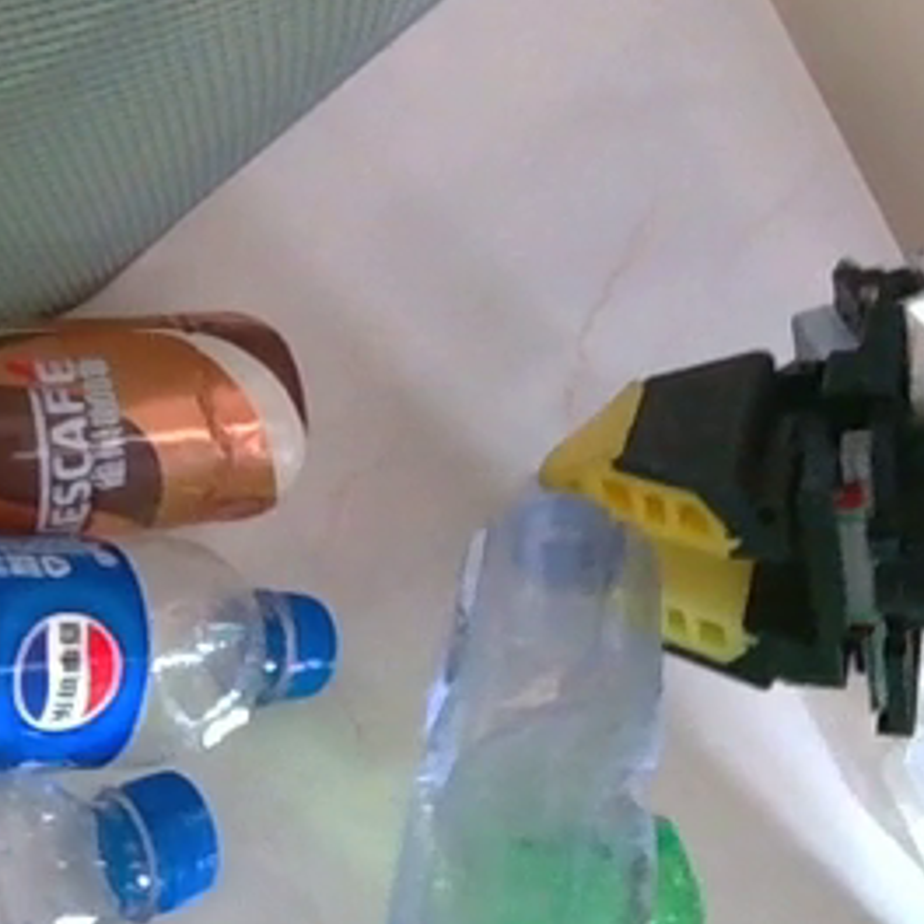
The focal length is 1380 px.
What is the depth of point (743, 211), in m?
0.656
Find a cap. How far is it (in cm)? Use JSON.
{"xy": [155, 834], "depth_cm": 32.1}
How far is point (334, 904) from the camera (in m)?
0.389
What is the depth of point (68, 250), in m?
0.329
